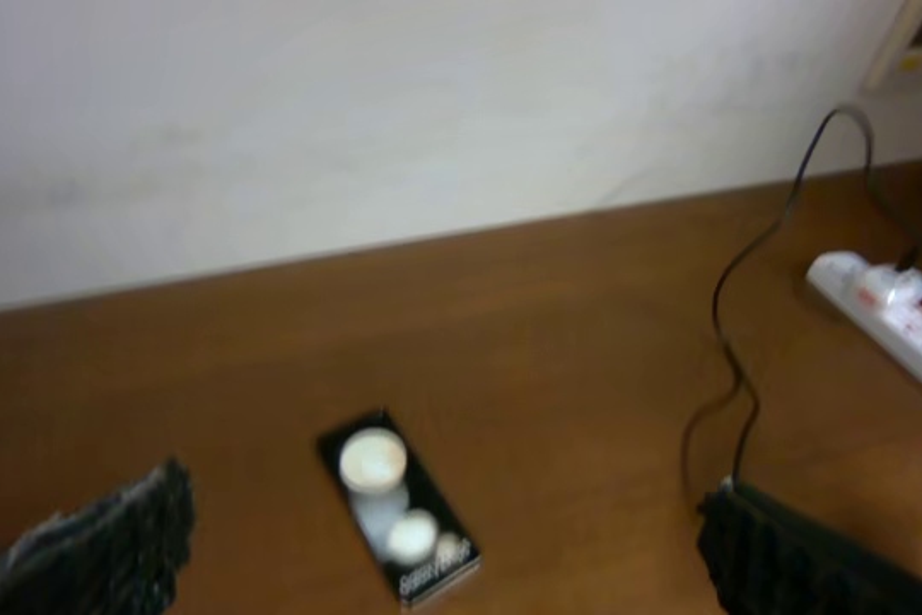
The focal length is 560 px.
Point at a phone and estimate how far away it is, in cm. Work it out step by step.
Position in the image: (395, 530)
Endpoints: (359, 529), (433, 480)
Span in the image = sqrt((433 - 359)^2 + (529 - 480)^2) = 89 px
Actual span: about 7.0 cm
Depth = focal length * actual span / span in the image = 560 * 7.0 / 89 = 44.0 cm
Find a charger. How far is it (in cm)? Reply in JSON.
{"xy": [736, 366], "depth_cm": 56.7}
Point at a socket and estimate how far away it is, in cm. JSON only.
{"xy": [919, 325], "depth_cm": 58.3}
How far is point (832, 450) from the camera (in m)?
0.50
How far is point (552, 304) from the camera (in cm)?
62.2
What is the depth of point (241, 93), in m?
0.52
